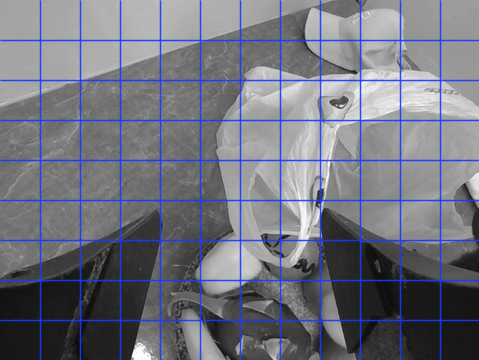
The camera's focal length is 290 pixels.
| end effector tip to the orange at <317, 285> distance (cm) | 31 |
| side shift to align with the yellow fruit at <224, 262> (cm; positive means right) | -2 |
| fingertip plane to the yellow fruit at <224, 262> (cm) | 8 |
